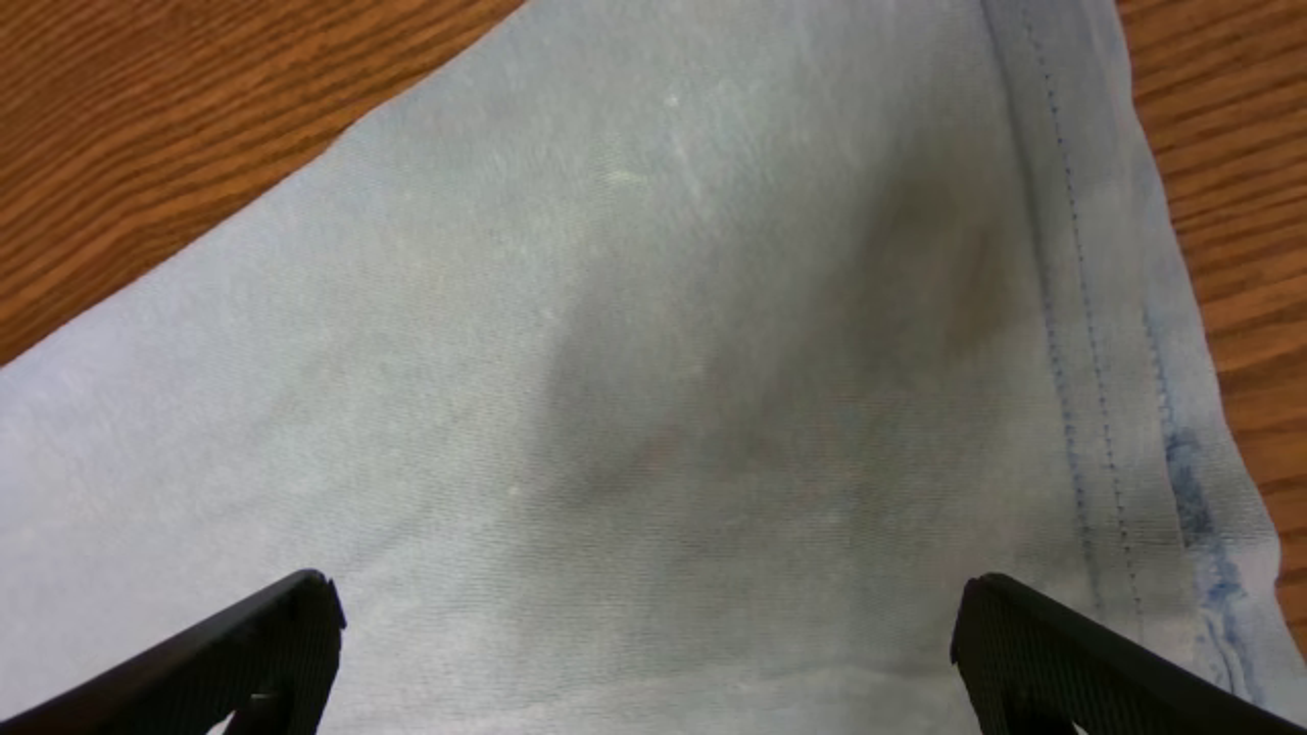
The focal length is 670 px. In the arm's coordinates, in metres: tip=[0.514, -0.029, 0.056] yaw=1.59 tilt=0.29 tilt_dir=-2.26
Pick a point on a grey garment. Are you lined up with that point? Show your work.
Grey garment: pixel (691, 350)
Where the gripper would land: (706, 458)
Offset right in the image: about -0.004 m
Offset up in the image: about 0.025 m
Image right, in the arm's axes = (cos(yaw), sin(yaw)) = (cos(1.59), sin(1.59)) = (-0.019, 1.000)
Image up, in the arm's axes = (-sin(yaw), cos(yaw)) = (-1.000, -0.019)
Move = offset right * image right + offset up * image up = -0.004 * (-0.019, 1.000) + 0.025 * (-1.000, -0.019) = (-0.025, -0.004) m
Target = tip + move = (0.514, -0.029) + (-0.025, -0.004) = (0.489, -0.033) m
Length of the move = sqrt((-0.025)^2 + (-0.004)^2) = 0.025 m
Lined up (within 0.02 m)? 0.025 >= 0.02, so no
